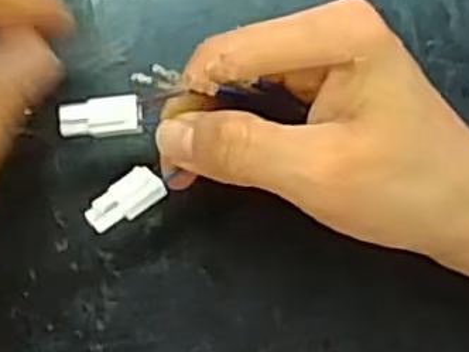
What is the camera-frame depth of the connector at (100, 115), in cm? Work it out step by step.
Edges: (58, 122), (142, 112)
Physical size across the view ≈ 2.6 cm
Size in pixels = √((142 - 58)² + (122 - 112)²) = 85 px
Focal length ≈ 850 px
Depth = focal length · physical size / size in pixels = 850 · 2.6 / 85 = 26.0 cm
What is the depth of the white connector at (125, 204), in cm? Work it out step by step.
Edges: (90, 227), (158, 175)
Physical size across the view ≈ 2.6 cm
Size in pixels = √((158 - 90)² + (227 - 175)²) = 86 px
Depth = focal length · physical size / size in pixels = 850 · 2.6 / 86 = 25.7 cm
